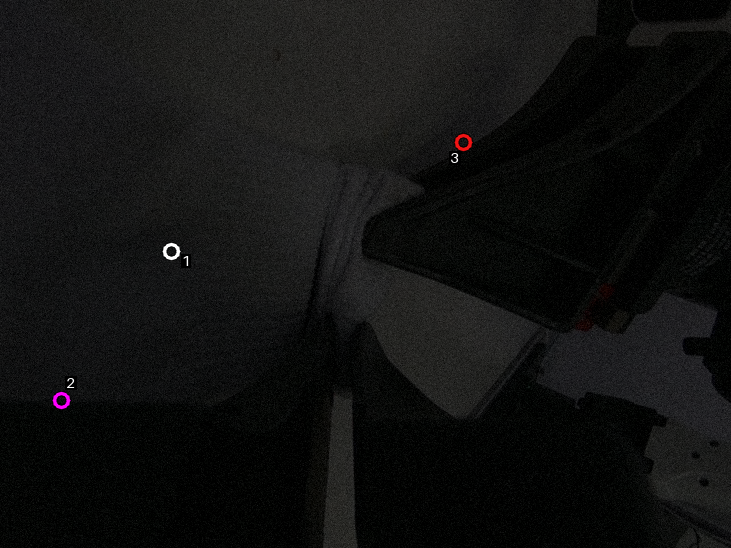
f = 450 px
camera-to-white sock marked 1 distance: 10.7 centimetres
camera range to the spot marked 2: 9.7 centimetres
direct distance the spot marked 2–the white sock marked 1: 4.0 centimetres
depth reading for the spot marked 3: 21.5 centimetres
